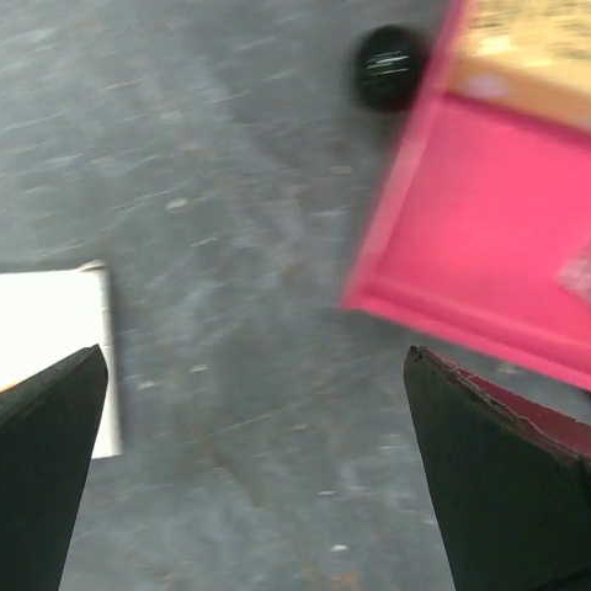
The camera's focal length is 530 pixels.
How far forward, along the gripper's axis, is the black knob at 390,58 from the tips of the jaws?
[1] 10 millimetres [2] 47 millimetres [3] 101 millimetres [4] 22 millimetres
3
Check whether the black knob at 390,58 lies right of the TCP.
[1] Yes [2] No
1
